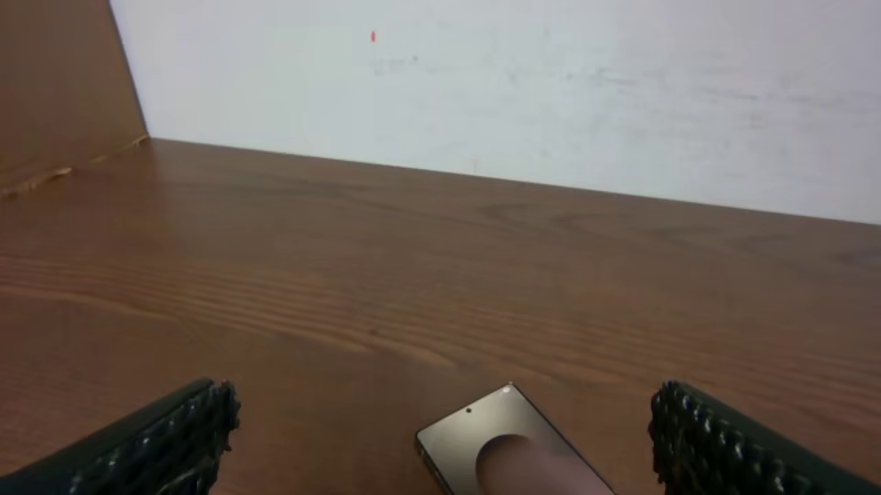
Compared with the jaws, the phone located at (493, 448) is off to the right.
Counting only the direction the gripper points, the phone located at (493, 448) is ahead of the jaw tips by 10.7 cm.
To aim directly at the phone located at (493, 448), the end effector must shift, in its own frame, down.
